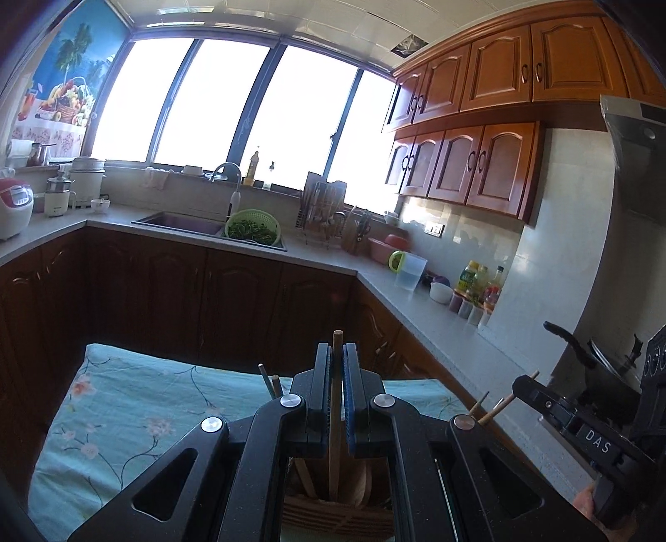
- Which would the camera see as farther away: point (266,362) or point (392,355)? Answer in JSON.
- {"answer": "point (266,362)"}
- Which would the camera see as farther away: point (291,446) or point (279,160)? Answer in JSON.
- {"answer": "point (279,160)"}
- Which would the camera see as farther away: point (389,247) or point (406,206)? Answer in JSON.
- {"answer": "point (406,206)"}
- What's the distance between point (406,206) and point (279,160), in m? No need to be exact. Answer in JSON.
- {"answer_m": 1.0}
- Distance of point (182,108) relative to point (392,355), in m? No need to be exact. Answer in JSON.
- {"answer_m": 2.0}
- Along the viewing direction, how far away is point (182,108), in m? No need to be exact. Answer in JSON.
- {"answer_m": 1.2}
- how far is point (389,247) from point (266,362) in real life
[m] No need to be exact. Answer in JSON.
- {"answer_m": 1.0}
